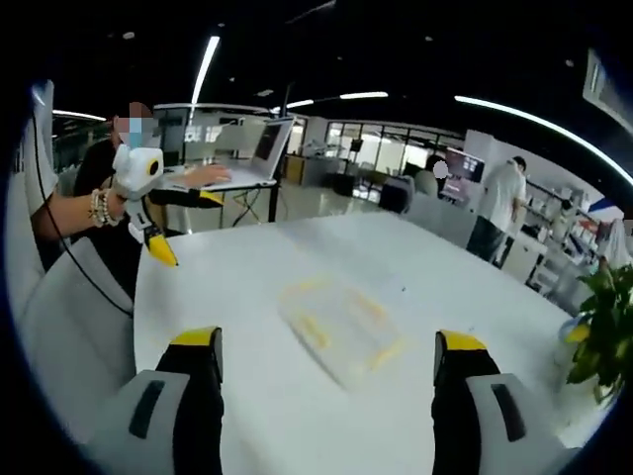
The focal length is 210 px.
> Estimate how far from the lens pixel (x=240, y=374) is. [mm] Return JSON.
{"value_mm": 238}
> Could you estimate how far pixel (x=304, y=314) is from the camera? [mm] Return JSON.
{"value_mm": 380}
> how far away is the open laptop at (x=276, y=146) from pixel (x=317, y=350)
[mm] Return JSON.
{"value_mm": 690}
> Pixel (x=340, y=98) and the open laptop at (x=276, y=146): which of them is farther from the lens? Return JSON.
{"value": "pixel (x=340, y=98)"}
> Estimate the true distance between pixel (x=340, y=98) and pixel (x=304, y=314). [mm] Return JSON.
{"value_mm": 5810}
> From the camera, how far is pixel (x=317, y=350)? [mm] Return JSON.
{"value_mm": 308}
